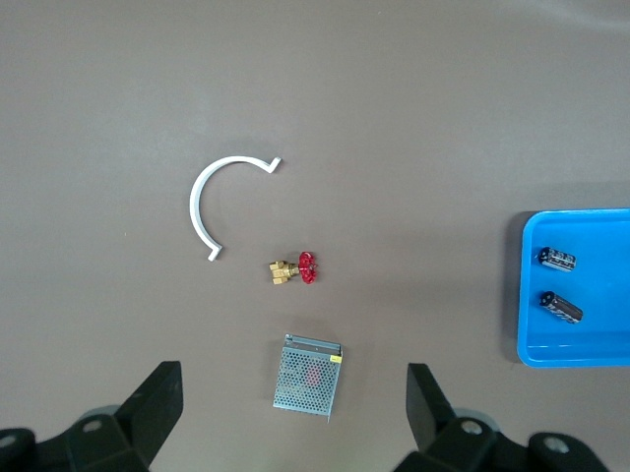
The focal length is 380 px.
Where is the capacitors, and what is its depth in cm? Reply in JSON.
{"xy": [557, 258], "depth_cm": 61.1}
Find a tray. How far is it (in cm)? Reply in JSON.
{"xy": [606, 225], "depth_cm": 62.8}
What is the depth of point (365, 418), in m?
0.683
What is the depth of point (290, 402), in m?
0.651
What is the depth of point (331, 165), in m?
0.621
